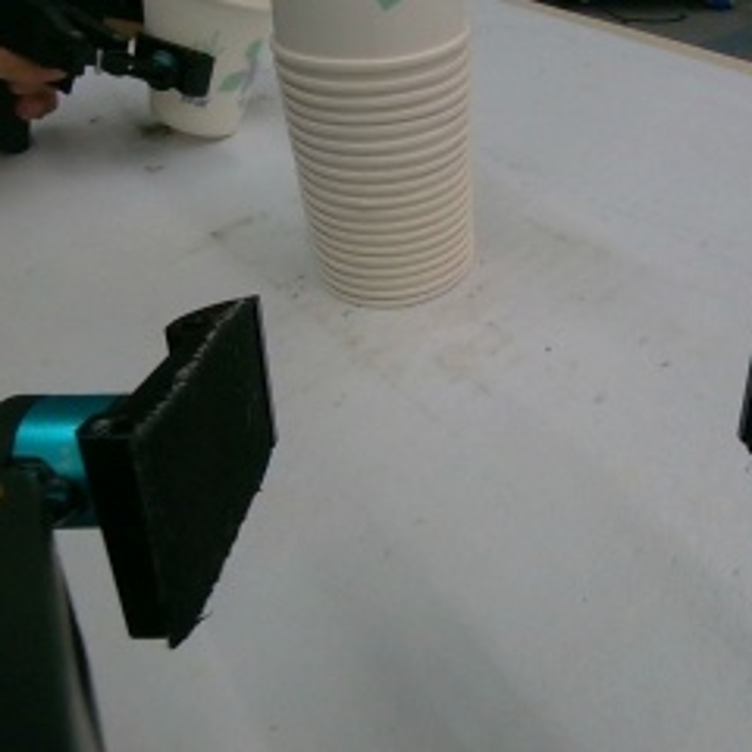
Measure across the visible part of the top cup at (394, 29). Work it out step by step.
True size ≈ 6.5 cm
Edges: (274, 29), (465, 29)
Apparent size = 465 − 274 = 191 px
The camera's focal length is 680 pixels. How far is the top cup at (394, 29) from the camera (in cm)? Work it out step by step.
Depth = focal length × true size / apparent size = 680 × 6.5 / 191 = 23.1 cm
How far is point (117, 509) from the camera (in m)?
0.071
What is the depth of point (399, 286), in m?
0.282
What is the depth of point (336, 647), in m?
0.184
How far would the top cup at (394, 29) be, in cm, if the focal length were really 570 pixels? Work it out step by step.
Depth = focal length × true size / apparent size = 570 × 6.5 / 191 = 19.4 cm
